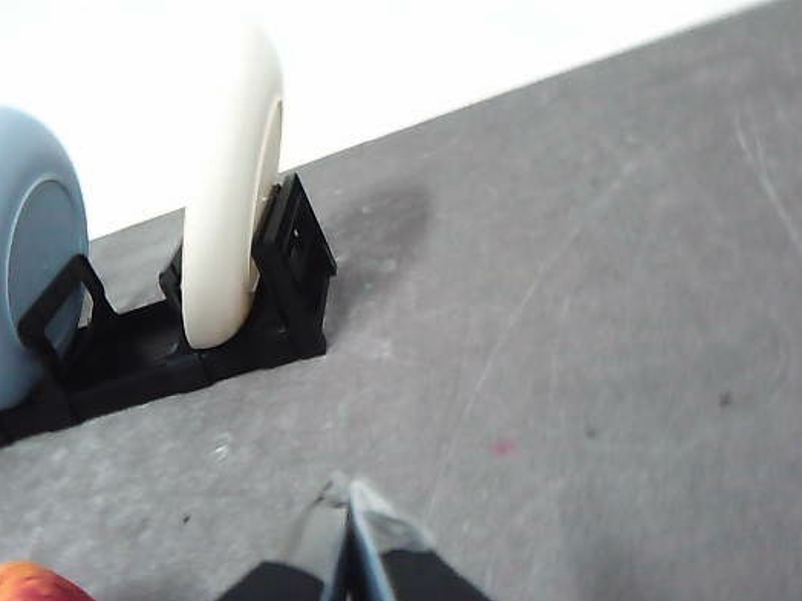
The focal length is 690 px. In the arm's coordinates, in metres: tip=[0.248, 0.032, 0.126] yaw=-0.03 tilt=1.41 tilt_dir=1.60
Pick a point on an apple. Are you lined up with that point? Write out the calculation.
Apple: at (20, 597)
Spot straight below the gripper: below the image
Error right in the image ≈ -0.140 m
Error up in the image ≈ 0.062 m
Image right, in the arm's axes = (cos(yaw), sin(yaw)) = (cos(-0.03), sin(-0.03)) = (1.000, -0.030)
Image up, in the arm's axes = (-sin(yaw), cos(yaw)) = (0.030, 1.000)
Move = error right × image right + error up × image up = -0.140 × (1.000, -0.030) + 0.062 × (0.030, 1.000) = (-0.138, 0.066) m
Target = tip + move = (0.248, 0.032) + (-0.138, 0.066) = (0.110, 0.098) m
Distance to move = √((-0.138)² + 0.066²) = 0.153 m
Lined up (within 0.02 m)? 0.153 ≥ 0.02, so no
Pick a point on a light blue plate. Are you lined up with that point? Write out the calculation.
Light blue plate: at (6, 217)
Spot straight below the gripper: below the image
Error right in the image ≈ -0.201 m
Error up in the image ≈ 0.284 m
Image right, in the arm's axes = (cos(yaw), sin(yaw)) = (cos(-0.03), sin(-0.03)) = (1.000, -0.030)
Image up, in the arm's axes = (-sin(yaw), cos(yaw)) = (0.030, 1.000)
Move = error right × image right + error up × image up = -0.201 × (1.000, -0.030) + 0.284 × (0.030, 1.000) = (-0.192, 0.290) m
Target = tip + move = (0.248, 0.032) + (-0.192, 0.290) = (0.056, 0.322) m
Distance to move = √((-0.192)² + 0.290²) = 0.348 m
Lined up (within 0.02 m)? 0.348 ≥ 0.02, so no
